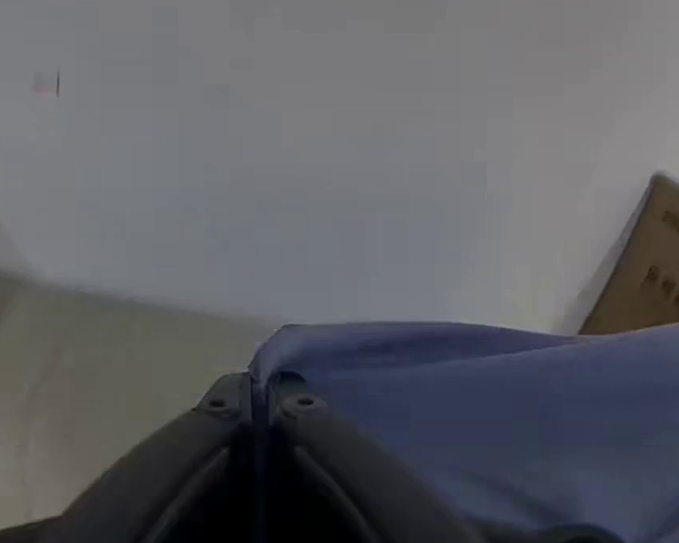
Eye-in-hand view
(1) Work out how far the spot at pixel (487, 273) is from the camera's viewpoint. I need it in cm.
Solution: 93.6cm
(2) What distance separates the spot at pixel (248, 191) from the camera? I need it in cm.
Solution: 74.1cm
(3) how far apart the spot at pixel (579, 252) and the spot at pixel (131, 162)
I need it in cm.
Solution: 94.6cm
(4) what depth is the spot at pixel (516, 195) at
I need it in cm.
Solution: 85.1cm
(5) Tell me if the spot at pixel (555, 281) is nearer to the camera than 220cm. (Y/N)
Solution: Y
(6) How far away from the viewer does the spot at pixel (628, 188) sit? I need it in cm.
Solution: 90.9cm
